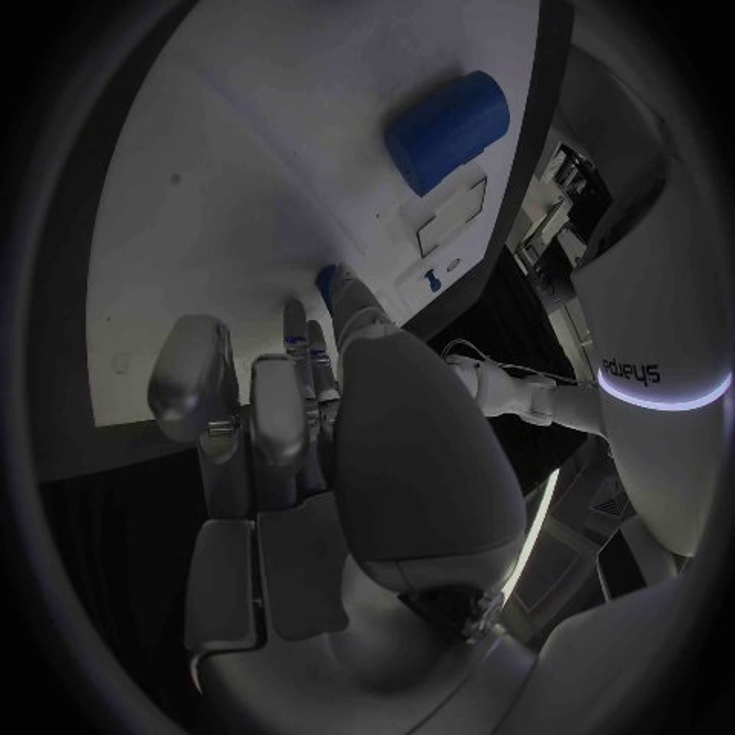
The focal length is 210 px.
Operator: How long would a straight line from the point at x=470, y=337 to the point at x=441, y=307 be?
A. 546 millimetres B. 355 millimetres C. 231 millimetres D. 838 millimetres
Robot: D
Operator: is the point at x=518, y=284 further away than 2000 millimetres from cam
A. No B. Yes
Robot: A
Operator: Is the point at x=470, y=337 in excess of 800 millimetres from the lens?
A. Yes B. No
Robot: A
